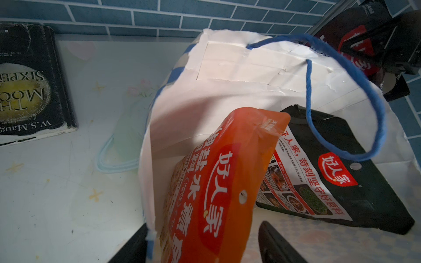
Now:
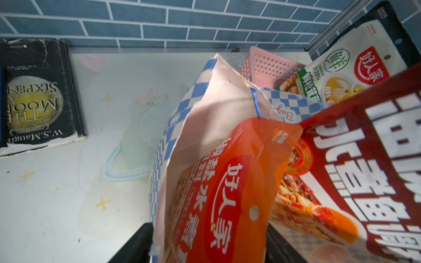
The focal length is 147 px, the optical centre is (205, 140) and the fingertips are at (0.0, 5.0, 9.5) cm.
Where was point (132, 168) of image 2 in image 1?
[125, 160]
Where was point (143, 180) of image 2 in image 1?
[136, 172]
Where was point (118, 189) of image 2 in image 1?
[111, 180]
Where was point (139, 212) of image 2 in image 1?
[133, 203]
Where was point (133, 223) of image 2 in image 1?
[126, 214]
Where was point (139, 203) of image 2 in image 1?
[133, 194]
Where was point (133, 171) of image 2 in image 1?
[126, 163]
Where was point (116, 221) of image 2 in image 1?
[109, 212]
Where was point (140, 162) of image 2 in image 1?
[132, 154]
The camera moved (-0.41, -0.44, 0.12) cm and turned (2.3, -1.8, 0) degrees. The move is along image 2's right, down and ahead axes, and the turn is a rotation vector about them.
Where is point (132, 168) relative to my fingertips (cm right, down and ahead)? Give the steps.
Match in image 1: (125, 160)
Lens distortion: small
Corrected for the turn = (125, 160) rotated by (-2.3, 1.8, 0) degrees = (130, 166)
Parallax in x = 130 - 132 = -2 px, too small to triangulate
Depth by eye ~ 31.4 cm
Right of the camera ~ -15.5 cm
Down from the camera ~ 5.5 cm
Offset = (right, down, depth) - fingertips = (-15.5, 5.5, 31.4) - (0.0, 5.0, 9.5) = (-15.5, 0.5, 21.9) cm
Between the fingers? no
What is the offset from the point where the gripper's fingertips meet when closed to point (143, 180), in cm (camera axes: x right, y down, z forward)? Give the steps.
Match in image 1: (136, 172)
Lens distortion: small
Corrected for the turn = (136, 172) rotated by (-2.3, 1.8, 0) degrees = (141, 178)
Parallax in x = 141 - 143 = -2 px, too small to triangulate
Depth by eye ~ 31.4 cm
Right of the camera ~ -13.2 cm
Down from the camera ~ 7.9 cm
Offset = (right, down, depth) - fingertips = (-13.2, 7.9, 31.4) - (0.0, 5.0, 9.5) = (-13.2, 2.9, 21.9) cm
Between the fingers? no
